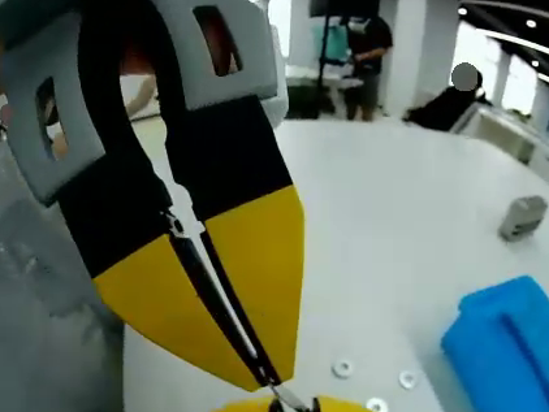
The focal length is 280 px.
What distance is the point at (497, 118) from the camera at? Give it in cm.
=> Approximately 231.0 cm.
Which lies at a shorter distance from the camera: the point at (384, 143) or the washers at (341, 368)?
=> The washers at (341, 368), it seems.
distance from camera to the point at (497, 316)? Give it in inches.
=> I'd estimate 7.7 in.
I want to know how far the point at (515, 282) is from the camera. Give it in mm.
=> It's about 177 mm away.
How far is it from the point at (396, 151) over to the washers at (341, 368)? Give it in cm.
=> Looks like 51.0 cm.
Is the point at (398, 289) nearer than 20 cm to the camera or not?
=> No
